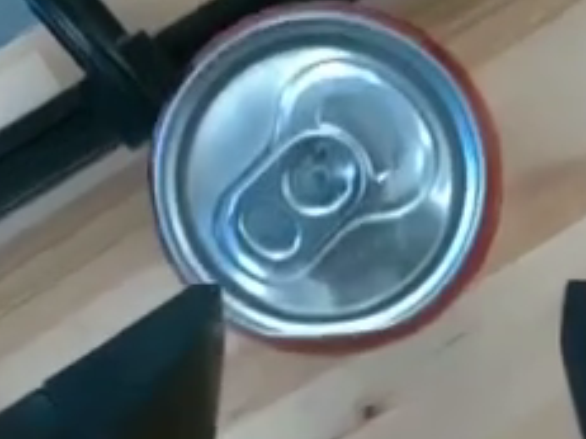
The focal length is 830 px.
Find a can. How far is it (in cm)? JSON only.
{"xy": [323, 168], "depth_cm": 13.5}
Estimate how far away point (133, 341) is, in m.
0.087
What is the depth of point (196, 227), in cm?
13.9
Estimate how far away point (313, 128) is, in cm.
13.5
